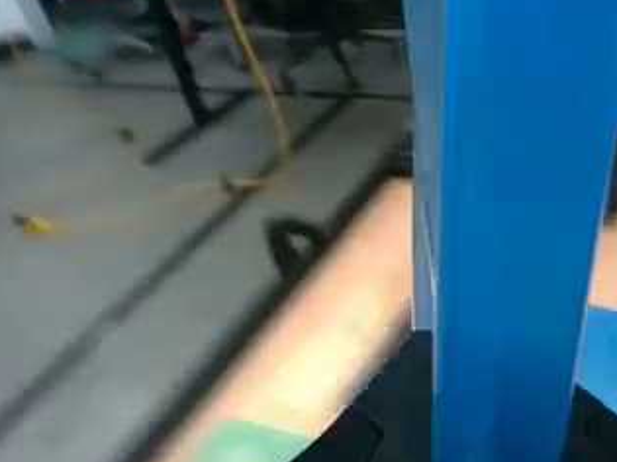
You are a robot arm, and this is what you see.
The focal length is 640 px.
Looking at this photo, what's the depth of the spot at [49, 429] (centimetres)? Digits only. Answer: 181.5
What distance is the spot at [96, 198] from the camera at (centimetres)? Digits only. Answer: 293.1
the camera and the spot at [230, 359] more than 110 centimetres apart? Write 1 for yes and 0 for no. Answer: 0
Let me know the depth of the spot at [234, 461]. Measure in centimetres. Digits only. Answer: 44.3
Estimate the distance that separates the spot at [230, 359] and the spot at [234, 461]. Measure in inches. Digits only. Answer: 5.6
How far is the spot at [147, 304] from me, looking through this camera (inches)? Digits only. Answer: 86.5
